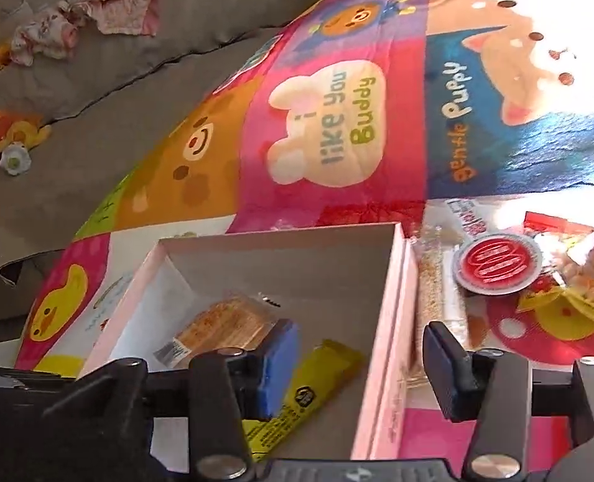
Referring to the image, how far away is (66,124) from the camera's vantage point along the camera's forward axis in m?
1.427

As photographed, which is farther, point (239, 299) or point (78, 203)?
point (78, 203)

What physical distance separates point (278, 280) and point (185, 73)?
3.543 feet

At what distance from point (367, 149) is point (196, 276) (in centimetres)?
19.5

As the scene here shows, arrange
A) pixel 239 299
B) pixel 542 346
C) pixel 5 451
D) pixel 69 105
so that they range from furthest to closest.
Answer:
pixel 69 105
pixel 239 299
pixel 542 346
pixel 5 451

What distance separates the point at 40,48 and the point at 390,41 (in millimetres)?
1419

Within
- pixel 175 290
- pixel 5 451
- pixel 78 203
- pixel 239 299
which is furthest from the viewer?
pixel 78 203

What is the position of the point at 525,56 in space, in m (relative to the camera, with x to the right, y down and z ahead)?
(0.215, -0.177, 0.379)

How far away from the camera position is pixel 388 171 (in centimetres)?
41.5

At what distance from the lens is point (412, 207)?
392 millimetres

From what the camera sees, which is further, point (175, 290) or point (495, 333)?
point (175, 290)

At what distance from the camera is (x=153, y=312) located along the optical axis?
351mm

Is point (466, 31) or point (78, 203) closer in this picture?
point (466, 31)

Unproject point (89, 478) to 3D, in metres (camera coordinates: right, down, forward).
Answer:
(-0.030, 0.033, 0.054)

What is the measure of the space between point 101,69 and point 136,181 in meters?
1.063

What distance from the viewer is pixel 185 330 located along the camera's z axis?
32.1cm

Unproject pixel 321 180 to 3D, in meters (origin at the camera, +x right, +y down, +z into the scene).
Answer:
(0.024, -0.059, 0.448)

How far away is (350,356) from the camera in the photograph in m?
0.286

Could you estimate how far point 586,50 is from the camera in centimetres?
35.3

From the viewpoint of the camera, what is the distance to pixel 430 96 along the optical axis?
0.408 m

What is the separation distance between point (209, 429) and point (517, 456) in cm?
4.7

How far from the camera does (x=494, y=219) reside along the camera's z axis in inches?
13.62

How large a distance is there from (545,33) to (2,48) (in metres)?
1.884
